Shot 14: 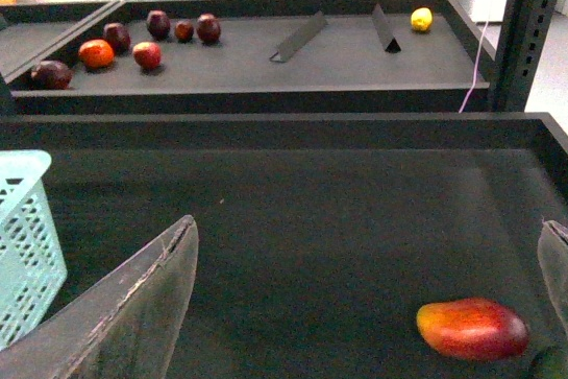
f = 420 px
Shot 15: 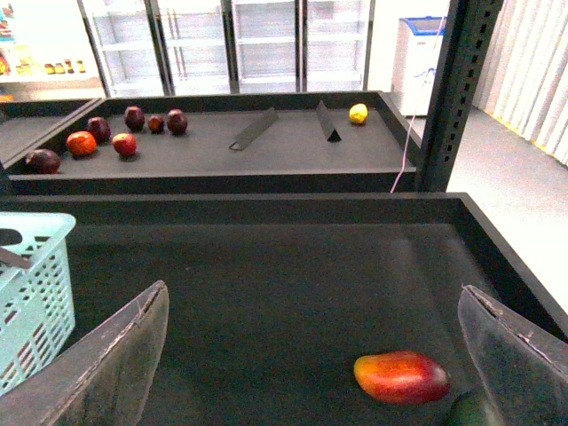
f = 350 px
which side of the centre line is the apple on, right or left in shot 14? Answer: left
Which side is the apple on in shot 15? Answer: left
